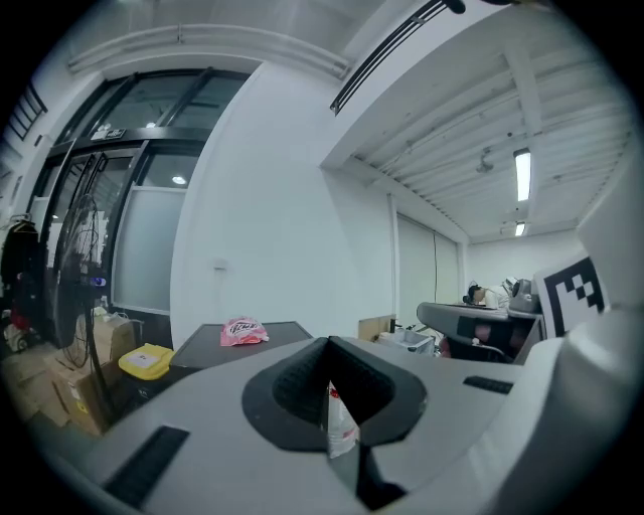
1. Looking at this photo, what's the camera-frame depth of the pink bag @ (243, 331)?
0.62 meters
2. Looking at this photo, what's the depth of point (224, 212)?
1.06 meters
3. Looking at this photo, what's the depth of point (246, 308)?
1.07 meters
